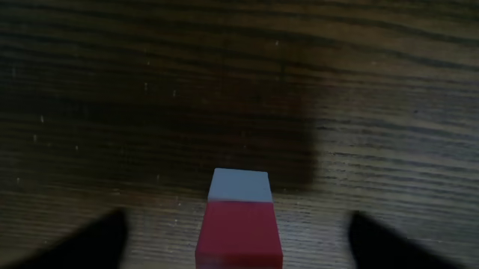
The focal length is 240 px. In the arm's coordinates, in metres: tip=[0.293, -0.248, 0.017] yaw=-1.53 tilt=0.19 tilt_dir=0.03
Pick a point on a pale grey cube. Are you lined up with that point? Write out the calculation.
Pale grey cube: at (239, 185)
Going straight down, the gripper lands at: (236, 191)
Gap right in the image: about 0.001 m
Gap up in the image: about 0.011 m
Image right, in the arm's axes = (cos(yaw), sin(yaw)) = (cos(-1.53), sin(-1.53)) = (0.041, -0.999)
Image up, in the arm's axes = (-sin(yaw), cos(yaw)) = (0.999, 0.041)
Move = gap right * image right + gap up * image up = 0.001 * (0.041, -0.999) + 0.011 * (0.999, 0.041) = (0.011, -0.001) m
New position = tip + move = (0.293, -0.248) + (0.011, -0.001) = (0.304, -0.249) m
Length of the move = sqrt(0.011^2 + (-0.001)^2) = 0.011 m
Lined up (within 0.02 m)? 0.011 < 0.02, so yes
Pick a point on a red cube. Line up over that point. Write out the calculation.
Red cube: at (239, 243)
Going straight down, the gripper lands at: (236, 191)
Gap right in the image: about 0.001 m
Gap up in the image: about 0.009 m, ignoring height (the point only appears below the landing spot because of the viewpoint)
Image right, in the arm's axes = (cos(yaw), sin(yaw)) = (cos(-1.53), sin(-1.53)) = (0.041, -0.999)
Image up, in the arm's axes = (-sin(yaw), cos(yaw)) = (0.999, 0.041)
Move = gap right * image right + gap up * image up = 0.001 * (0.041, -0.999) + 0.009 * (0.999, 0.041) = (0.009, -0.001) m
New position = tip + move = (0.293, -0.248) + (0.009, -0.001) = (0.302, -0.249) m
Length of the move = sqrt(0.009^2 + (-0.001)^2) = 0.009 m
Lined up before moving (within 0.02 m)? 0.009 < 0.02, so yes
